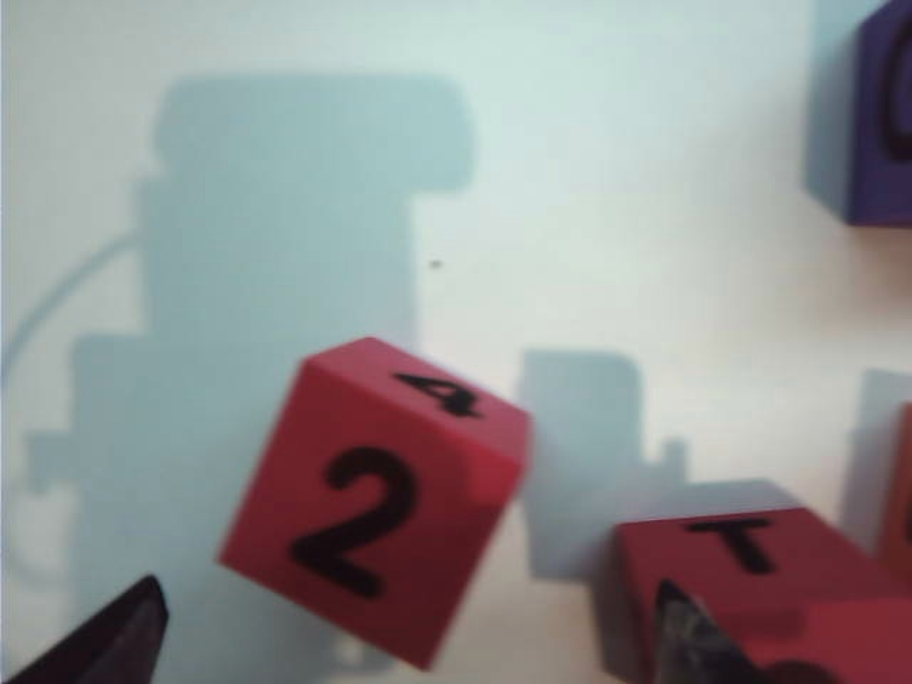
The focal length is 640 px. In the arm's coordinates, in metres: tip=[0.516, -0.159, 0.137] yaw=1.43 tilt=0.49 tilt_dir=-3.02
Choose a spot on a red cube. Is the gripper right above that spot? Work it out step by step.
Red cube: at (374, 500)
Going straight down, the gripper lands at: (448, 524)
Gap right in the picture ≈ -0.016 m
Gap up in the picture ≈ 0.005 m
Picture right, in the arm's axes = (cos(yaw), sin(yaw)) = (cos(1.43), sin(1.43)) = (0.140, 0.990)
Picture up, in the arm's axes = (-sin(yaw), cos(yaw)) = (-0.990, 0.140)
Move = gap right × picture right + gap up × picture up = -0.016 × (0.140, 0.990) + 0.005 × (-0.990, 0.140) = (-0.007, -0.015) m
Target = tip + move = (0.516, -0.159) + (-0.007, -0.015) = (0.509, -0.174) m
Distance to move = √((-0.007)² + (-0.015)²) = 0.017 m
Lined up (within 0.02 m)? 0.017 < 0.02, so yes
